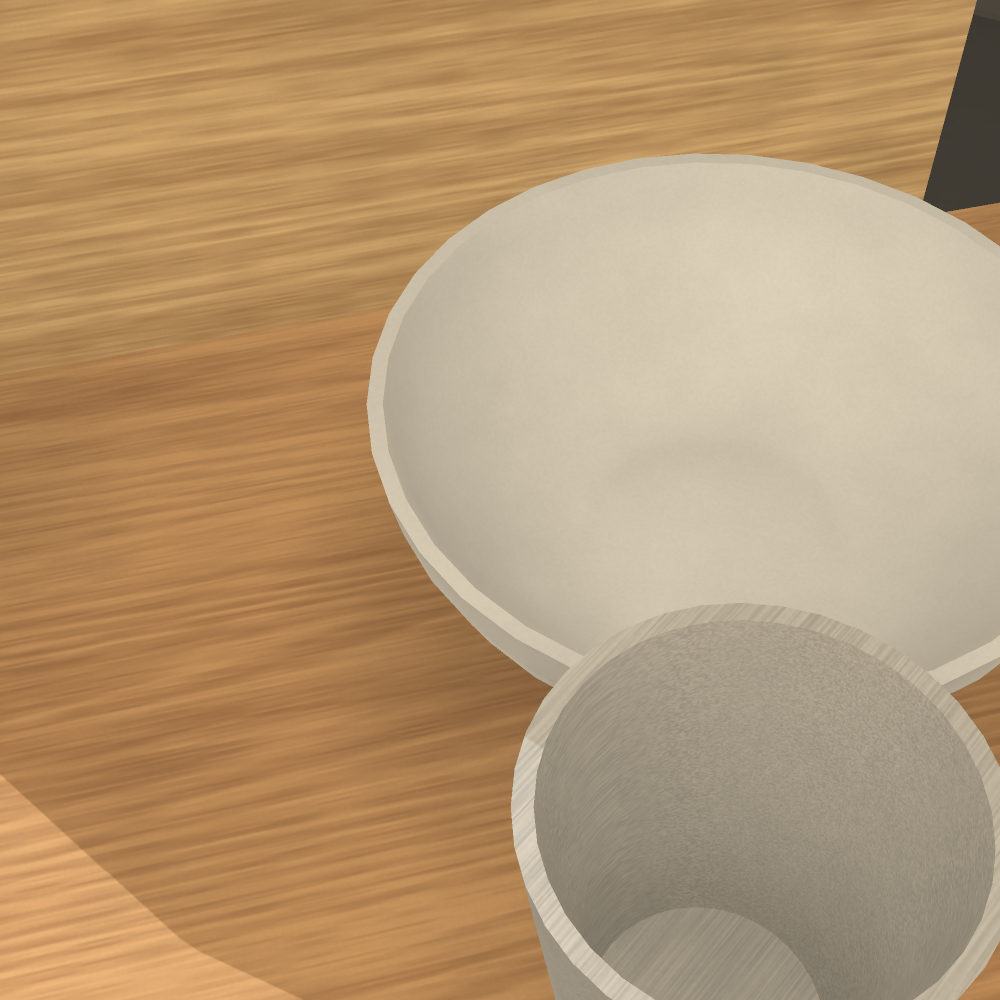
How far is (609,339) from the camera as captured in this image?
1.139 ft

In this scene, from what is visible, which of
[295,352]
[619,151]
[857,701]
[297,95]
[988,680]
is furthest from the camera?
[619,151]

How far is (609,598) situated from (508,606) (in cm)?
2.6

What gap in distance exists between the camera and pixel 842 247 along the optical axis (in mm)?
339

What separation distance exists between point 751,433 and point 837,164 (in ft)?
1.67

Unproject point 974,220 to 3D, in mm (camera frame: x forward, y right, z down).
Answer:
(396, 120, -71)

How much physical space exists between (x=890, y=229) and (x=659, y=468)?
7.0 centimetres

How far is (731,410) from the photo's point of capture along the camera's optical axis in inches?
13.72

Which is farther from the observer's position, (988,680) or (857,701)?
(988,680)

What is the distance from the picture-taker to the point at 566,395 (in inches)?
13.51

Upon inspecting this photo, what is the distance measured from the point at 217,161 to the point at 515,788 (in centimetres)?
56.1

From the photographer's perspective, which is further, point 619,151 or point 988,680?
point 619,151

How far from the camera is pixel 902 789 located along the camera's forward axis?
0.748 feet

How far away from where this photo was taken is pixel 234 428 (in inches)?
13.86

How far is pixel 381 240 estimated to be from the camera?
0.78m

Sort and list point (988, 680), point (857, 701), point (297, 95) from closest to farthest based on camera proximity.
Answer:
1. point (857, 701)
2. point (988, 680)
3. point (297, 95)

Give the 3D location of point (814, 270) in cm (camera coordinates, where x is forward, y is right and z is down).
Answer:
(34.3, 6.9, -5.0)

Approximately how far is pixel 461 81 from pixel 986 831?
1.862ft

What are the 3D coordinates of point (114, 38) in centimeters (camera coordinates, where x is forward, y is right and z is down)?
(65.7, -16.1, -19.3)

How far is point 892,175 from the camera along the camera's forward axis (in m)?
0.83

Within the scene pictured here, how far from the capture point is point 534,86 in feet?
2.39

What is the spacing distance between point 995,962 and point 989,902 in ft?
0.28

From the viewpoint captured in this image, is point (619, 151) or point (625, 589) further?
point (619, 151)
